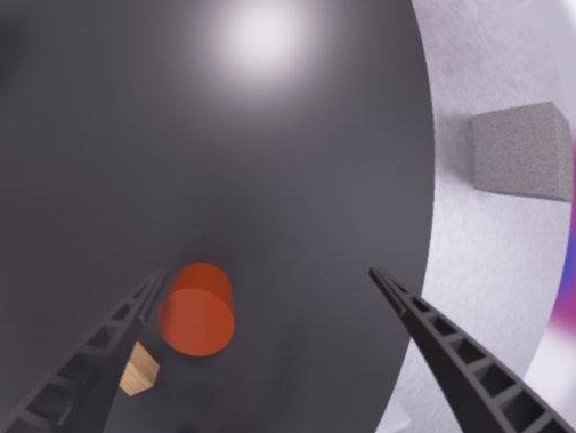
The direct distance between the cylinder at (197, 311) and pixel (128, 166) works out to 12.5 cm.
A string stretched from pixel (419, 283) to the block at (139, 371) would measure 28.8 cm.
The depth of the cylinder at (197, 311) is 14.0 cm.
The range from the camera to the block at (139, 371) is 15.9 cm.
In the real scene, pixel (493, 88) and pixel (201, 333) are separated by 227.9 cm, point to point.
The camera's distance to pixel (516, 120) is greater than its distance to pixel (246, 181) by 75.8 cm.
The distance from the camera to pixel (1, 261) is 13.8 cm.
